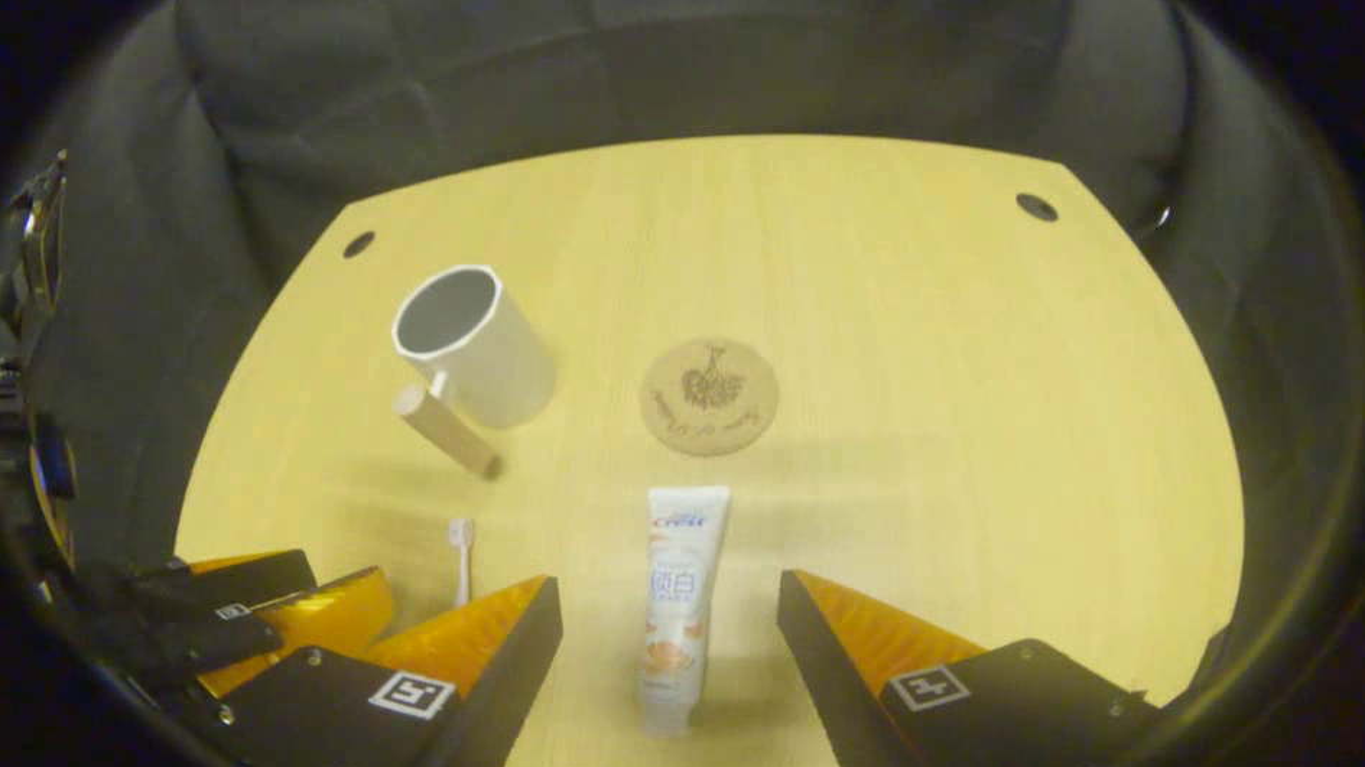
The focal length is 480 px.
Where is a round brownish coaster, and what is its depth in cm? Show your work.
Pixel: (709, 384)
Endpoints: (640, 397), (777, 397)
Size in pixels = 777 - 640 = 137 px
True size ≈ 8.8 cm
Depth = focal length * true size / size in pixels = 480 * 8.8 / 137 = 30.8 cm
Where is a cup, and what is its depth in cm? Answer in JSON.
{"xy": [467, 341], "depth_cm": 23.8}
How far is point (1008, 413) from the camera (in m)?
0.254
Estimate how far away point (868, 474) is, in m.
0.257
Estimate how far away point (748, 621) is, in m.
0.227
